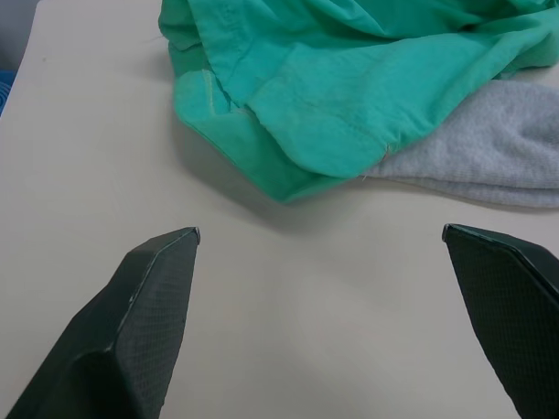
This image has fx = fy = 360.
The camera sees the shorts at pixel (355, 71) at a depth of 23.1 cm.
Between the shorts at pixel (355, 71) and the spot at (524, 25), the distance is 11.0 cm.
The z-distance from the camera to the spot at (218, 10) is 23.3 cm.
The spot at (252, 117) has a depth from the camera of 20.2 cm.
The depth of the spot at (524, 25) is 22.4 cm.
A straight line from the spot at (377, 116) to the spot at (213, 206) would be 10.0 cm long.
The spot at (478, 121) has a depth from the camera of 19.6 cm.
